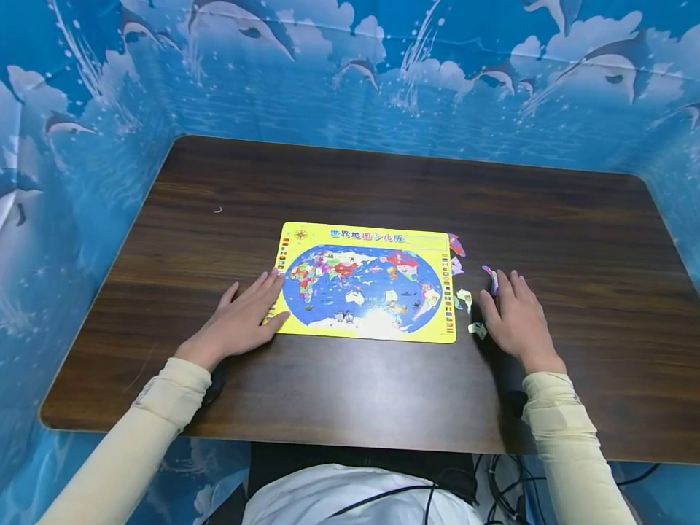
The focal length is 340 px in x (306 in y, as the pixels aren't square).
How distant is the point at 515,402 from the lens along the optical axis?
0.48 m

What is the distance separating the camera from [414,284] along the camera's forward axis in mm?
568

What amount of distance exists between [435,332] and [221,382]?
31.5 centimetres

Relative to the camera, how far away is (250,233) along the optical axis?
0.61 m

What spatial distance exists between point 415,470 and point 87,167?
715 millimetres

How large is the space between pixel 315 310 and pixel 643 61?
663 mm

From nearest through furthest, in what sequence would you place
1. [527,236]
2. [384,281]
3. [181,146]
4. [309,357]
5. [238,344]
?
[238,344]
[309,357]
[384,281]
[527,236]
[181,146]

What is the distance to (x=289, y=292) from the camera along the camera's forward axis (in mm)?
555

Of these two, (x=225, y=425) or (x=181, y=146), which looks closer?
(x=225, y=425)

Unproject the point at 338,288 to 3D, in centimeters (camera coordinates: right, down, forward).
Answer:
(-1.8, 4.6, 56.3)

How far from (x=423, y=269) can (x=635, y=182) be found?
1.785ft

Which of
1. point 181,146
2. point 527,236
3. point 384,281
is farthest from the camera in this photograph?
point 181,146

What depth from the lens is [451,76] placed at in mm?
568

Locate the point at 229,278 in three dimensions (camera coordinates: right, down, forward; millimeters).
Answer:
(-193, 29, 567)

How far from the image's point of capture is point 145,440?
340 millimetres

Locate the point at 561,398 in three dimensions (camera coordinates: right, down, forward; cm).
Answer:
(24.2, 17.3, 38.3)

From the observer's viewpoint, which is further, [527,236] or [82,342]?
[527,236]

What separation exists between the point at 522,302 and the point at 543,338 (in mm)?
59

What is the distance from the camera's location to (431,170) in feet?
2.38

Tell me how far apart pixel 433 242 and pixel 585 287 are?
0.894 feet

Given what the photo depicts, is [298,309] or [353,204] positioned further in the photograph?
[353,204]

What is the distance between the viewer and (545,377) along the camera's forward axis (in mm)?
402

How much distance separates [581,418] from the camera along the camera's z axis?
0.37m
